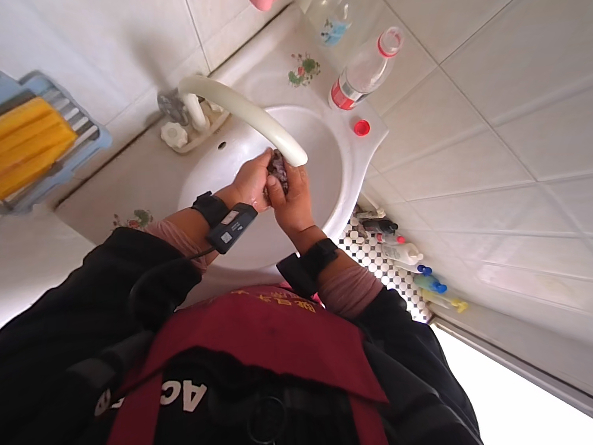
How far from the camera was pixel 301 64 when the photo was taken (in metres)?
0.527

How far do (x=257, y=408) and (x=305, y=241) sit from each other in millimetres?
250

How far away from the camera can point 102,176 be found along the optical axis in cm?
45.6

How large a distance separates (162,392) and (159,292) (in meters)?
0.124

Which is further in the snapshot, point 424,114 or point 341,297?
point 424,114

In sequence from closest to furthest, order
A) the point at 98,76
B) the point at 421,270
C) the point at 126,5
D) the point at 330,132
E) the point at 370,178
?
the point at 126,5 → the point at 98,76 → the point at 330,132 → the point at 370,178 → the point at 421,270

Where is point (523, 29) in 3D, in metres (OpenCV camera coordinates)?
(0.315, -0.268, 0.351)

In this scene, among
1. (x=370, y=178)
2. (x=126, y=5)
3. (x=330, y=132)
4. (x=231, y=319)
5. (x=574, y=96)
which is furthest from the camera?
(x=370, y=178)

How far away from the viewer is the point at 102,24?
10.68 inches

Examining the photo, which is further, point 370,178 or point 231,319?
point 370,178

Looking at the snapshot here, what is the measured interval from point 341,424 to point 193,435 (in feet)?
0.320

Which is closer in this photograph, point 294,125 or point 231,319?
point 231,319

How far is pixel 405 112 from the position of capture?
0.620 metres

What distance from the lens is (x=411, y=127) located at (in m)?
0.642

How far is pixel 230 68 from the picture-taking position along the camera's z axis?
49.0cm

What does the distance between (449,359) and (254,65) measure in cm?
159.6

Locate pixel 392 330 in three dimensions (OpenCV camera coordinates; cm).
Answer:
(11.9, 13.4, 31.6)

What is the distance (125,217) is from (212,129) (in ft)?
0.767

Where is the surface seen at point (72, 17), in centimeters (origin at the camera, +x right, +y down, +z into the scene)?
(-21.8, -19.9, 24.7)

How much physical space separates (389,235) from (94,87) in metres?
1.200

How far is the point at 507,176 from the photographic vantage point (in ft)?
1.801

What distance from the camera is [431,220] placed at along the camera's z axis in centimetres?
95.2

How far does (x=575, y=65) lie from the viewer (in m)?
0.344
